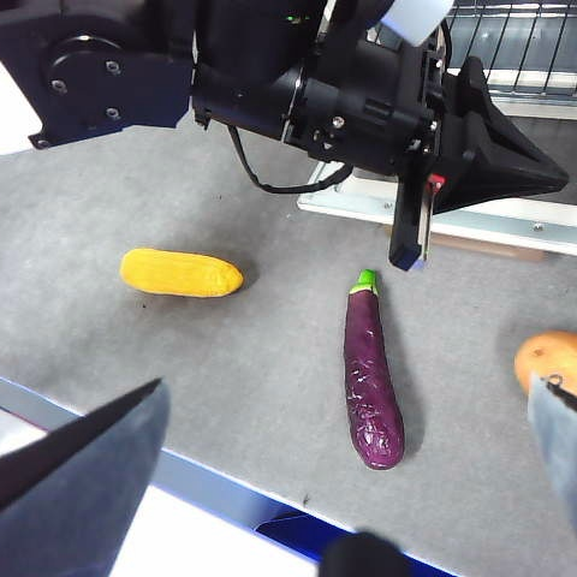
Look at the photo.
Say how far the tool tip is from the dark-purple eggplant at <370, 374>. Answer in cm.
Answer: approx. 28.3 cm
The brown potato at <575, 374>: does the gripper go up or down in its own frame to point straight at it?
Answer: down
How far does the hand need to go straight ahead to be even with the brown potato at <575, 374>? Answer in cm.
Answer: approx. 19.3 cm
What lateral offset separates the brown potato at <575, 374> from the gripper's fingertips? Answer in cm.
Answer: right: 14.3 cm
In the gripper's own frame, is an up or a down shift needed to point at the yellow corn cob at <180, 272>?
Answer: down
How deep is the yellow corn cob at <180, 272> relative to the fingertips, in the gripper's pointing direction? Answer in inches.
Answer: approx. 14.3 in
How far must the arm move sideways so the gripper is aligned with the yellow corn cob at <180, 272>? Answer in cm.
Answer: left: 16.2 cm
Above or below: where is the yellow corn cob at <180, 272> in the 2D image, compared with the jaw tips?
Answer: above
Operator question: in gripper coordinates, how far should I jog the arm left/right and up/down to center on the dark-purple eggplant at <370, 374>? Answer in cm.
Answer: right: 1.2 cm and down: 14.0 cm
